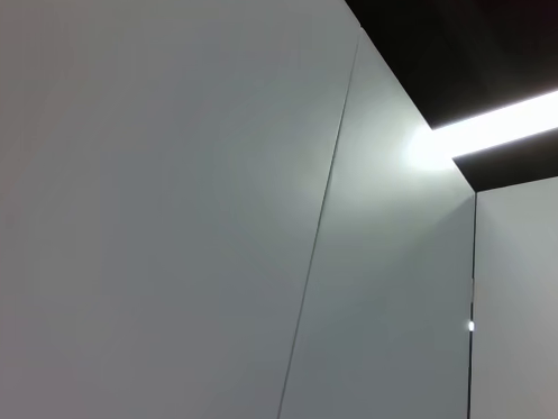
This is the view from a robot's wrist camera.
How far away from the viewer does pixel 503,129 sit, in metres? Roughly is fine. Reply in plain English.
The z-distance from the camera to pixel 503,129 is 3.26 m.
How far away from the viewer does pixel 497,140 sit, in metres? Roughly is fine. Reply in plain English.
The z-distance from the camera to pixel 497,140 is 3.35 m.
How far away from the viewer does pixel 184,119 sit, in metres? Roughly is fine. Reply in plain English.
The z-distance from the camera to pixel 184,119 is 0.64 m.
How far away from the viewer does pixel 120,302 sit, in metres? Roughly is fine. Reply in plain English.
The z-distance from the camera to pixel 120,302 is 0.54 m.
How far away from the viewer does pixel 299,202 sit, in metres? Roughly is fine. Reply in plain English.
The z-distance from the camera to pixel 299,202 is 0.78 m.
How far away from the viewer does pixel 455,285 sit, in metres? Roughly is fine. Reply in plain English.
The z-distance from the camera to pixel 455,285 is 1.12 m.
